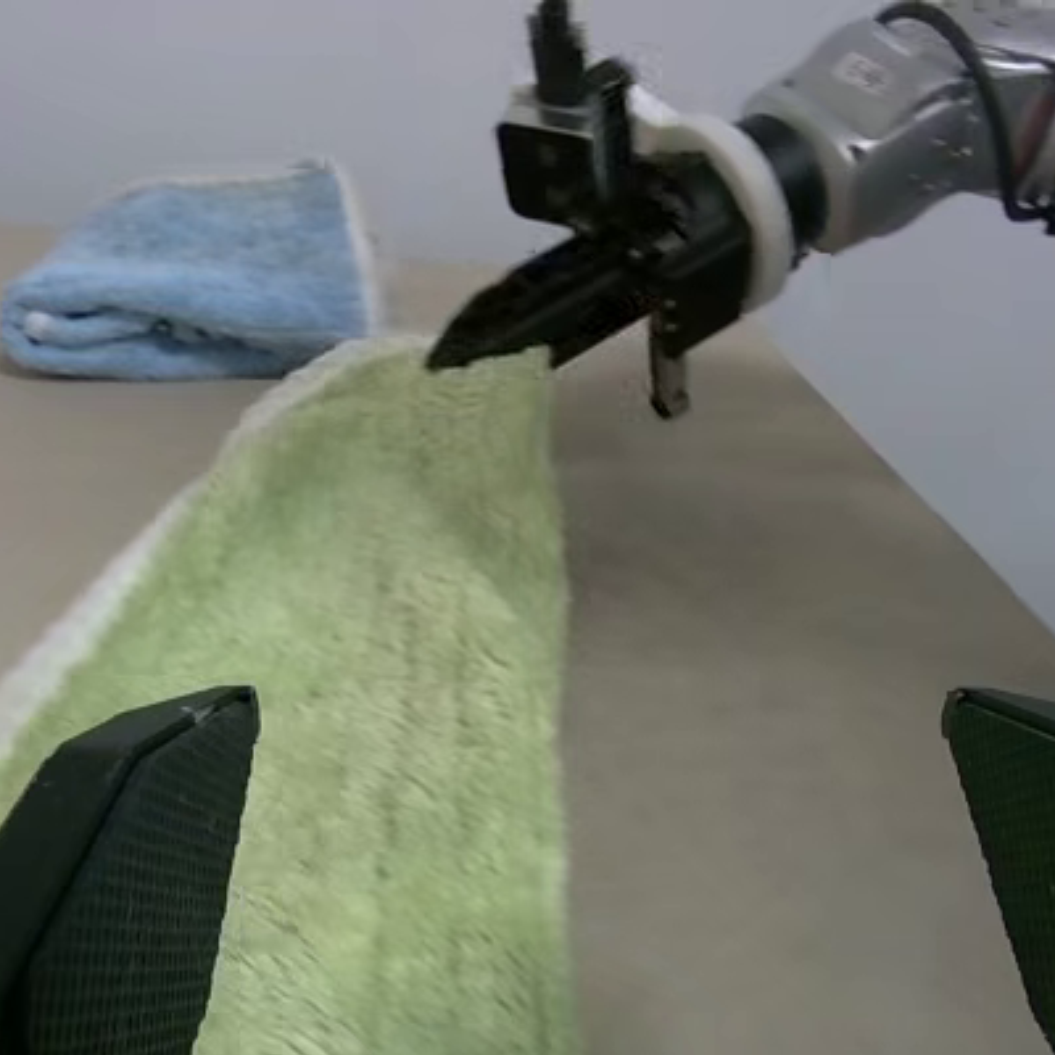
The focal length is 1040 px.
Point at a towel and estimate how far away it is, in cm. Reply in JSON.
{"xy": [191, 278], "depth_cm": 37.3}
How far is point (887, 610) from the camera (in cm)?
27.3
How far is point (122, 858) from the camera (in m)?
0.071
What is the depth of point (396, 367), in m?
0.329
